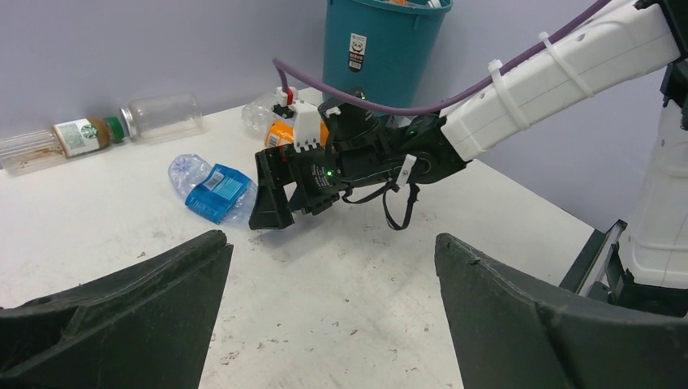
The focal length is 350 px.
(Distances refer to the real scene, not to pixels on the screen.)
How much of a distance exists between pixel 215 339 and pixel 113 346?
363mm

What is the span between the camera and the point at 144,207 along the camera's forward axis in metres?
0.53

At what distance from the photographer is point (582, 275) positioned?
56.3 cm

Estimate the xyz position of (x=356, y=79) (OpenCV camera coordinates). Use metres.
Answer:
(0.028, -0.232, 0.681)

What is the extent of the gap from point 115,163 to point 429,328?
561mm

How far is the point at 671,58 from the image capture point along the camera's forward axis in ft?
0.83

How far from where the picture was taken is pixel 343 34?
2.097 feet

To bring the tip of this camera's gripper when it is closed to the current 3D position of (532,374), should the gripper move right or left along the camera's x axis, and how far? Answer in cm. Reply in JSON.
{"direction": "right", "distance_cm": 4.4}

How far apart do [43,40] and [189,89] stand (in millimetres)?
234

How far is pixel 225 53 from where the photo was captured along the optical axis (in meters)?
0.70

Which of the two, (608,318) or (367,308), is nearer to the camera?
(608,318)

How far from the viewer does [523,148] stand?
2.465ft

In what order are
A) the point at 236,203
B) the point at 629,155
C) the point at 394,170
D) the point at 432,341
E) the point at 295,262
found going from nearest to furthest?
the point at 394,170 < the point at 432,341 < the point at 295,262 < the point at 236,203 < the point at 629,155

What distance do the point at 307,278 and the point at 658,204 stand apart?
0.39 m

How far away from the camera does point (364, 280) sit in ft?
1.62

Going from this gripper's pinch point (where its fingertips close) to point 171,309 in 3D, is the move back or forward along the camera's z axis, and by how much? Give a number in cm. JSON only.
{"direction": "back", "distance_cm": 5.0}

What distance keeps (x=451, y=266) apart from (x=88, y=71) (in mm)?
661

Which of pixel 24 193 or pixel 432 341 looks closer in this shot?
pixel 432 341

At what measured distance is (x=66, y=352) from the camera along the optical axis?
6.3 centimetres

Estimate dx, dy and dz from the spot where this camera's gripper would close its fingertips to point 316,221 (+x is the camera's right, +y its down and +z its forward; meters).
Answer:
(-0.036, 0.019, 0.412)

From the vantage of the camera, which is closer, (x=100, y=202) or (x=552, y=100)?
(x=552, y=100)

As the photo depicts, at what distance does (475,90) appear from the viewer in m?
0.34

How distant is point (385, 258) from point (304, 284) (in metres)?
0.13

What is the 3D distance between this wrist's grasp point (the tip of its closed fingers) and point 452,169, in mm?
253

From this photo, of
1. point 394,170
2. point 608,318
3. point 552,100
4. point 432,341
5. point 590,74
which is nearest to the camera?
point 608,318

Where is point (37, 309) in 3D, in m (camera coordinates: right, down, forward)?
(-0.057, 0.021, 0.065)

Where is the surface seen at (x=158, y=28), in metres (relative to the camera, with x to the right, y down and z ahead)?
(-0.313, -0.291, 0.593)
